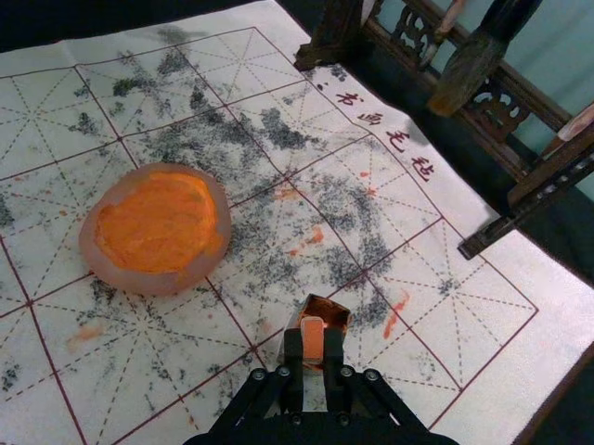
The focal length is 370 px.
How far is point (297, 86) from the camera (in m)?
0.374
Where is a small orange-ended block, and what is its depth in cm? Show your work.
Location: (312, 324)
Endpoints: (312, 316), (312, 363)
Size in the image = 363 - 316 = 47 px
Physical size ~ 1.9 cm
Depth = focal length * physical size / size in the image = 370 * 1.9 / 47 = 15.0 cm
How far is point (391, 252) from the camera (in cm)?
28.7
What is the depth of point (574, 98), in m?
0.345
